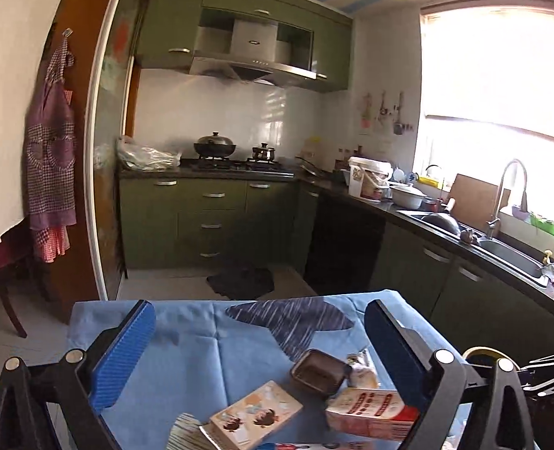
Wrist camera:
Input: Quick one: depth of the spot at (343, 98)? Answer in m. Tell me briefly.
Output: The camera sees the spot at (343, 98) at a depth of 2.053m.
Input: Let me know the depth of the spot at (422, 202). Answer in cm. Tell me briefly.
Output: The spot at (422, 202) appears at a camera distance of 134.5cm.
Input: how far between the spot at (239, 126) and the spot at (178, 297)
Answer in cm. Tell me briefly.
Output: As the crow flies, the spot at (239, 126) to the spot at (178, 297) is 148.4cm.
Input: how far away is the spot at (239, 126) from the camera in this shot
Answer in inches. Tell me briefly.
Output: The depth of the spot at (239, 126) is 82.5in.
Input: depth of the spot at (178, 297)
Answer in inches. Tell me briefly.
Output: Measured from the camera, the spot at (178, 297) is 61.6in away.
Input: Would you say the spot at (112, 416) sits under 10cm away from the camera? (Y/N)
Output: N
